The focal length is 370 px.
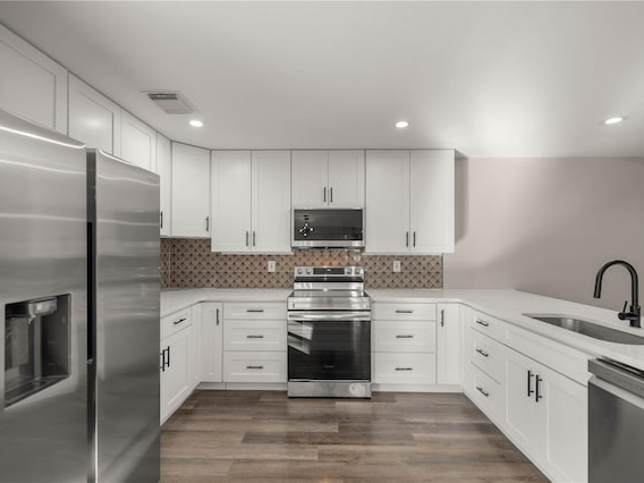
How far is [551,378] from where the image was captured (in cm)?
204

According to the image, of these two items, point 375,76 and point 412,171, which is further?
point 412,171

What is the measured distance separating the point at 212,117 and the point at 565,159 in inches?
142

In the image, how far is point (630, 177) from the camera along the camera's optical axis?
393 centimetres

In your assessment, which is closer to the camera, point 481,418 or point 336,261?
point 481,418

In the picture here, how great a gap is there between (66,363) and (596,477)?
222 cm

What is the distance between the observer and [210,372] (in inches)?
137

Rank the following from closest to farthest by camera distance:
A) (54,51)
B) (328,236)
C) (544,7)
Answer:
1. (544,7)
2. (54,51)
3. (328,236)

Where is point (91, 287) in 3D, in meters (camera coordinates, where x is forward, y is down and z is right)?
(1.34, 0.16, -0.83)

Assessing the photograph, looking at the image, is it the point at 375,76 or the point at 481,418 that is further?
the point at 481,418

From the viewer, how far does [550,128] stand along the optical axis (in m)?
3.01

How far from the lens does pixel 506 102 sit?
2490 mm

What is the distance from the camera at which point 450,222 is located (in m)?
3.76

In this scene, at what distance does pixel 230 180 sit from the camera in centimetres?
382

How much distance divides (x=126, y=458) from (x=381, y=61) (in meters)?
2.19

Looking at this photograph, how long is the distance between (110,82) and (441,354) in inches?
131

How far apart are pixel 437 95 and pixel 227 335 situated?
8.74 ft

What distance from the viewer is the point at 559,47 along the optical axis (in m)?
1.78

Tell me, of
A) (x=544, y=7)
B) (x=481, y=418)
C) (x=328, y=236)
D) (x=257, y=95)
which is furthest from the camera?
(x=328, y=236)

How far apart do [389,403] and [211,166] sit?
9.27ft

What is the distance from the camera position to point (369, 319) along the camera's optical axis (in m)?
3.34

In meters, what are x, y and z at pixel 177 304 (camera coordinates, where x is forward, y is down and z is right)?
(2.96, 0.50, -1.14)

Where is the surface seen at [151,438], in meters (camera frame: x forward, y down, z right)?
(1.78, 0.94, -0.81)
